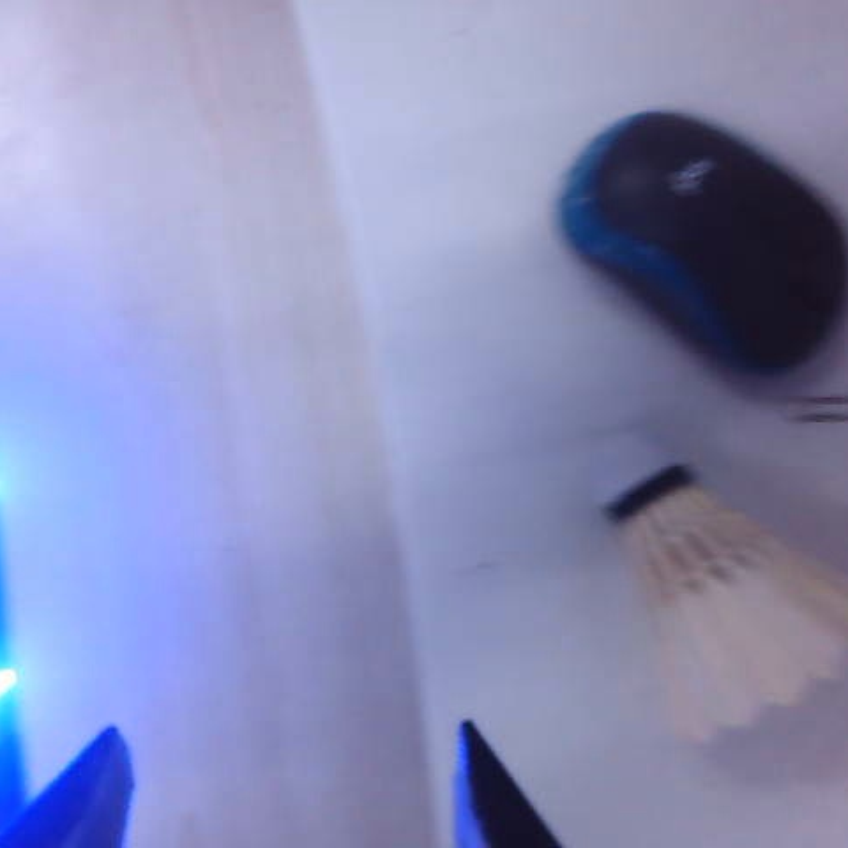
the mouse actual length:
10 centimeters
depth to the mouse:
24 centimeters
